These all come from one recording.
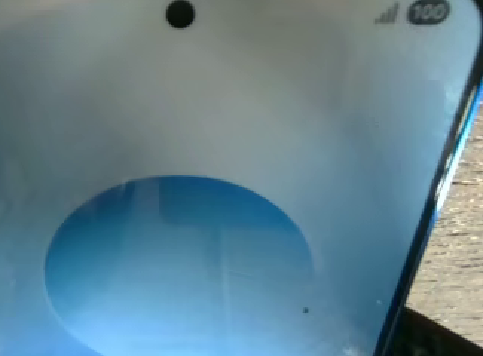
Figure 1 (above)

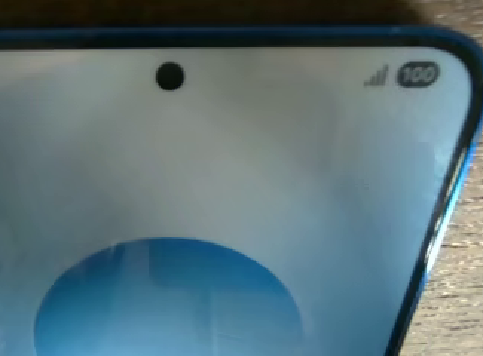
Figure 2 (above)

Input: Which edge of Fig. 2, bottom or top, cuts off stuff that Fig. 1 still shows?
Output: Bottom
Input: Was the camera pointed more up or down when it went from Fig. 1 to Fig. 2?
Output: Up
